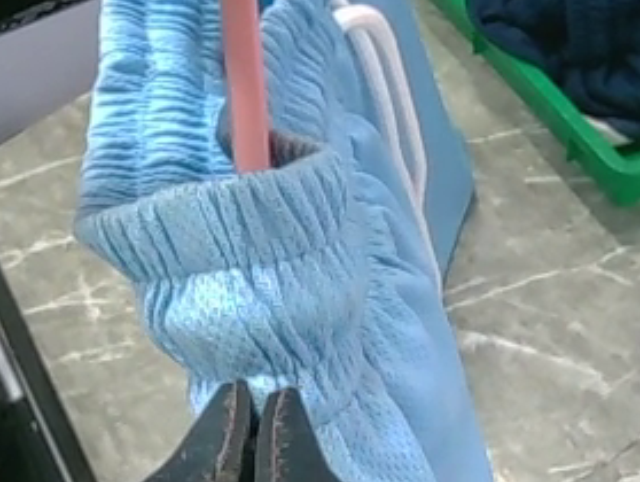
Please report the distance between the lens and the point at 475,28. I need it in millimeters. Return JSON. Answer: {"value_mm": 644}
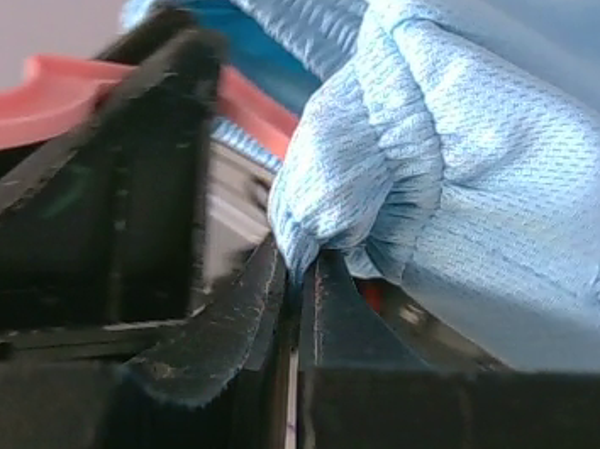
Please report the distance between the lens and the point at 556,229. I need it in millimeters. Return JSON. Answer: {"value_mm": 141}
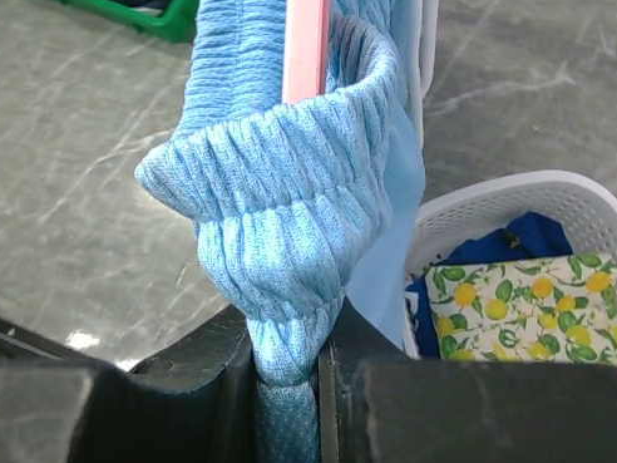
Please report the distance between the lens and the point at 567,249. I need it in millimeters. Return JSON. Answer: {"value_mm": 524}
